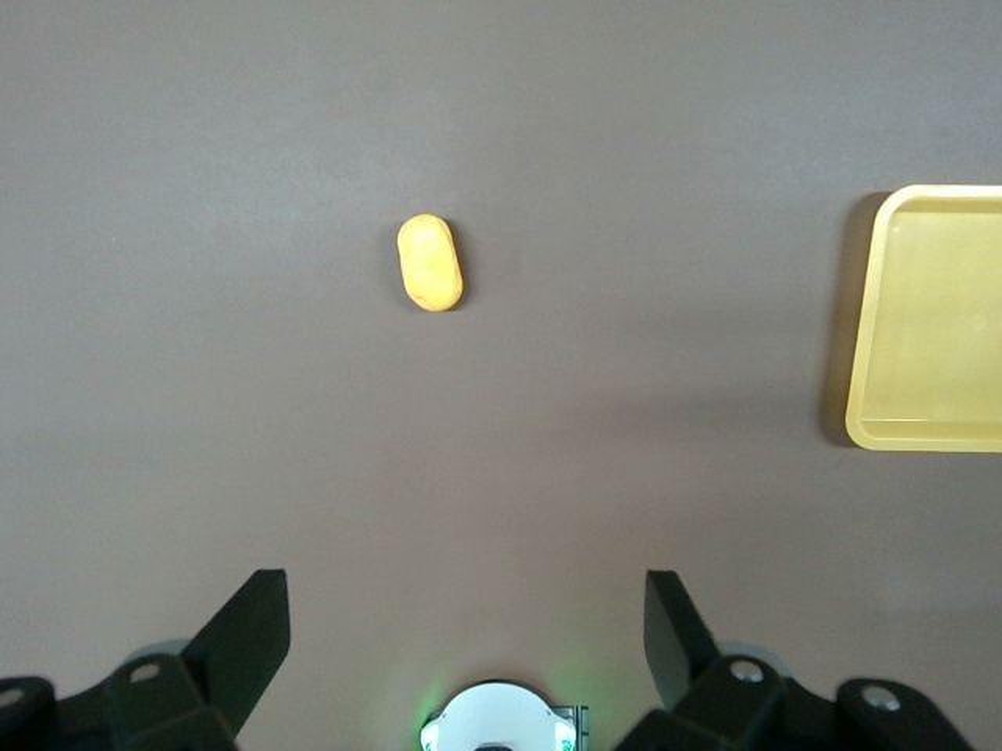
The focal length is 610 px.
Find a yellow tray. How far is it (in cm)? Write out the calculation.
Pixel: (927, 366)
Edges: (923, 186), (923, 449)
Span in the image = 449 − 186 = 263 px
True span ≈ 25.9 cm
Depth = focal length × true span ÷ span in the image = 610 × 25.9 ÷ 263 = 60.1 cm
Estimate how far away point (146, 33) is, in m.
0.567
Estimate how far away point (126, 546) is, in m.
0.682
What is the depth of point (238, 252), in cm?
60.9
